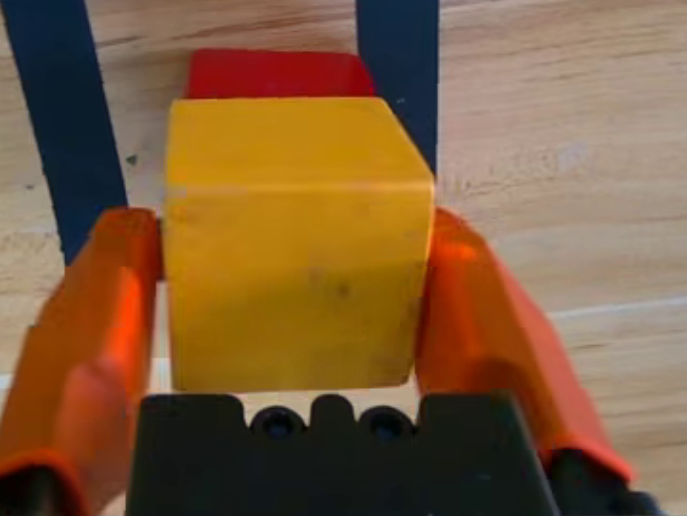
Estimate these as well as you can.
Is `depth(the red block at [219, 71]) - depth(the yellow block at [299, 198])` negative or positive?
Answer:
Positive
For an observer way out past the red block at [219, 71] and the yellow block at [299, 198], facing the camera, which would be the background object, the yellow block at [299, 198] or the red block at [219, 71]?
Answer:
The yellow block
